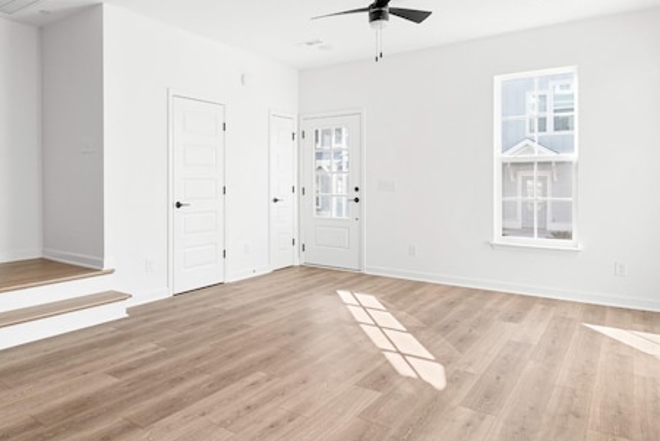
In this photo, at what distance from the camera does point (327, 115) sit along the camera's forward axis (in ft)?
22.1

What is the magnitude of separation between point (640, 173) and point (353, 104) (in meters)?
3.43

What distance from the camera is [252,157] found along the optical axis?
20.3 feet

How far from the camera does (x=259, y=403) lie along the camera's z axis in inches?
109

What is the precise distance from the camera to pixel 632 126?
4789mm

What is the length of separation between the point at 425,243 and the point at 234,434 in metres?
4.12

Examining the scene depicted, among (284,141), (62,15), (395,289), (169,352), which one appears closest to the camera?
(169,352)

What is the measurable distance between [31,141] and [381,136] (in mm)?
4229

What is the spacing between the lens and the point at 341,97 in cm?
660

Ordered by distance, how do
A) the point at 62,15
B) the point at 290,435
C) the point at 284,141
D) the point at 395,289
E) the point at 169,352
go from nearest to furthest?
the point at 290,435 < the point at 169,352 < the point at 62,15 < the point at 395,289 < the point at 284,141

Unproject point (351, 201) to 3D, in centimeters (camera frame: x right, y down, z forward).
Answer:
(30, -28, 667)

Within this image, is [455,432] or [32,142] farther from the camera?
[32,142]

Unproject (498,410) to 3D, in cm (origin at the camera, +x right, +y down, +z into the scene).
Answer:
(93, 105, 275)

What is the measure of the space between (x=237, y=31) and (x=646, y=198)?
4.59 metres

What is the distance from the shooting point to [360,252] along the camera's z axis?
21.8 feet

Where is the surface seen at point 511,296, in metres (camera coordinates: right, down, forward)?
(2.00, 0.83, 5.38)

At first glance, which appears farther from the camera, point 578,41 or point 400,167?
point 400,167

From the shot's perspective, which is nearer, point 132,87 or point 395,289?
point 132,87

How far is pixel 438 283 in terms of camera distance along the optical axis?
599 cm

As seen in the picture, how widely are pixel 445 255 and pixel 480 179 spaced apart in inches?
40.7

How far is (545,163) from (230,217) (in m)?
3.74

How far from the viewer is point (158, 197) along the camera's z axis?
16.3 feet

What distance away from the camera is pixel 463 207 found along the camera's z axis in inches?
228
